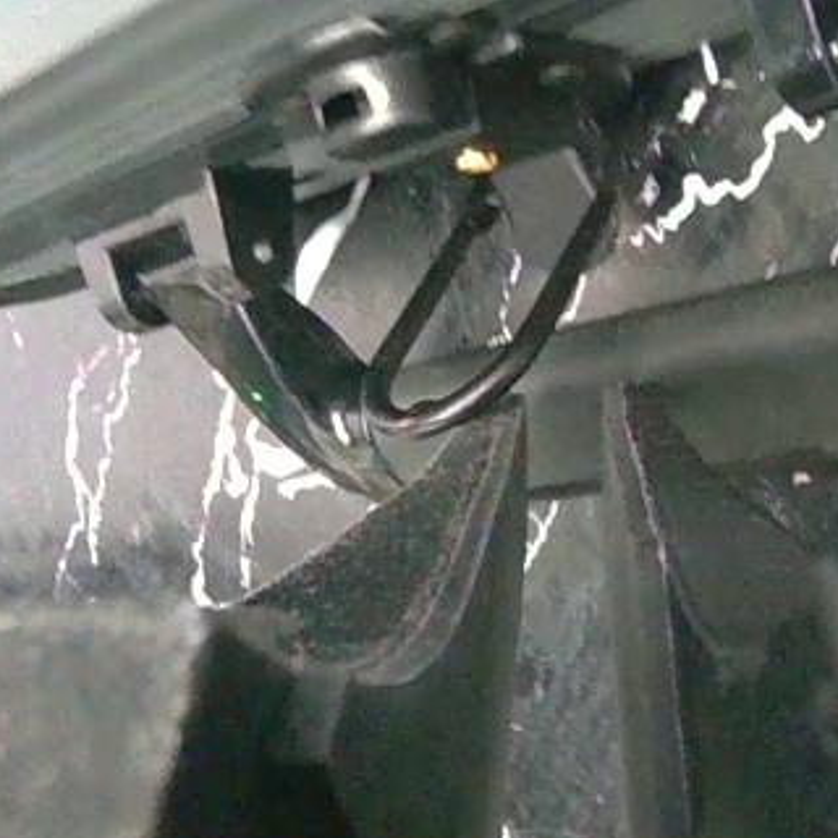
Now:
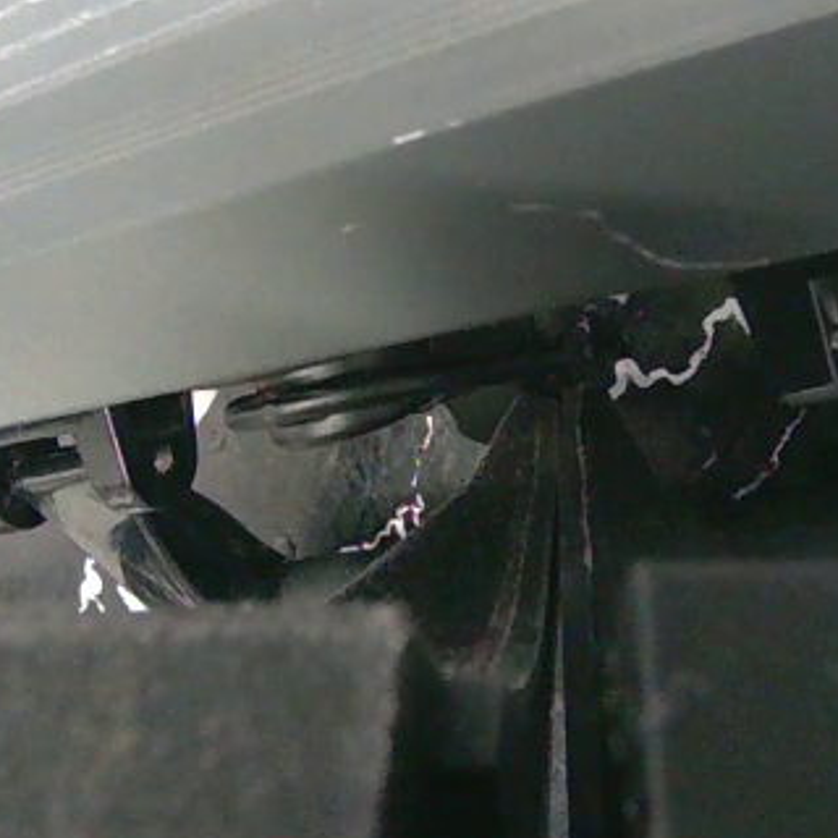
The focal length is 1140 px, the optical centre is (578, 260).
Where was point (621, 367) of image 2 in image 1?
[689, 183]
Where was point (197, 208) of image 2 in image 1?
out of view
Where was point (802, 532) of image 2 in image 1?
out of view
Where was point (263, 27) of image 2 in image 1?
out of view
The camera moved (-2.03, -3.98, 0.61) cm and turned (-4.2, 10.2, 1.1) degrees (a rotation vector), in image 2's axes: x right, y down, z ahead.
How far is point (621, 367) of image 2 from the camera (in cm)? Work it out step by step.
In image 1: (689, 183)
Lens distortion: small
Corrected for the turn = (689, 183) rotated by (4.2, -10.2, -1.1) degrees = (483, 98)
Shift in y = 98 - 367 = -269 px
Pixels from centre = 98 - 260 = -162 px
Depth = (focal length · move down - pixels from centre · move ahead) / shift = (1140 · (-3.98) - (-162) · 0.61) / (-269) = (-4537.2 - (-98.82)) / (-269) = -4438.38 / (-269) = 16.5 cm
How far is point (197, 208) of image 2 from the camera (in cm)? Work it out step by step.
In image 1: out of view, so can't triangulate
Estimated depth ≈ 6.6 cm
